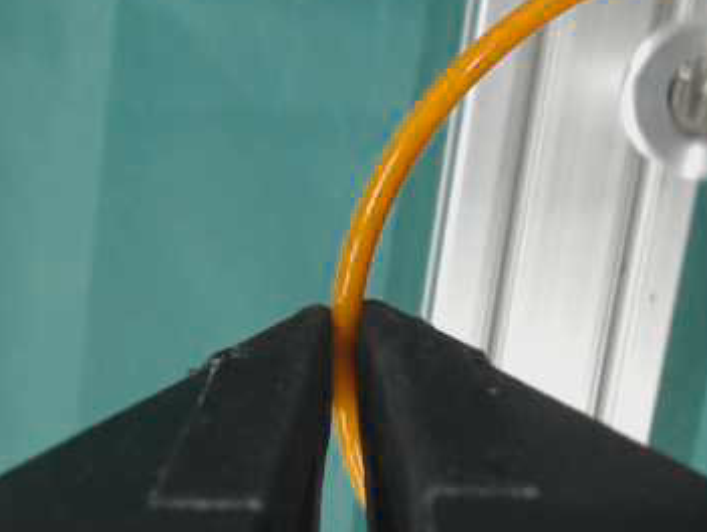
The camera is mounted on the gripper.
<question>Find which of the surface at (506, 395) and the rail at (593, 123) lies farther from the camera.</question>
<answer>the rail at (593, 123)</answer>
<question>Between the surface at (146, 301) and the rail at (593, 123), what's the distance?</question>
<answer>roughly 12.3 centimeters</answer>
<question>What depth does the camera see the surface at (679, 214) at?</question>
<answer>roughly 31.0 centimeters</answer>
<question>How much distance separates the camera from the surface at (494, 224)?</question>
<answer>roughly 31.0 centimeters</answer>
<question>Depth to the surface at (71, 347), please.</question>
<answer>roughly 34.5 centimeters</answer>
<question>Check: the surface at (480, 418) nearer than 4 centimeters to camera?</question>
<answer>no</answer>
